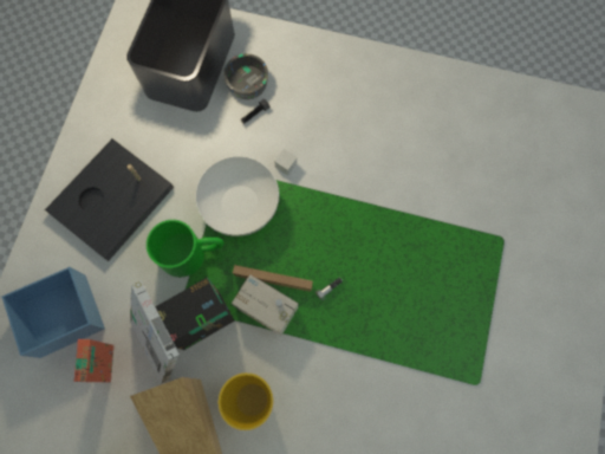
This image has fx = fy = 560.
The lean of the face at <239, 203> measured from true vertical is 90 degrees.
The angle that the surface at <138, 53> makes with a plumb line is 0 degrees.
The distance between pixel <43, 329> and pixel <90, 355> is 0.152 m.
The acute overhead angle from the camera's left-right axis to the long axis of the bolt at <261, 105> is 41 degrees.
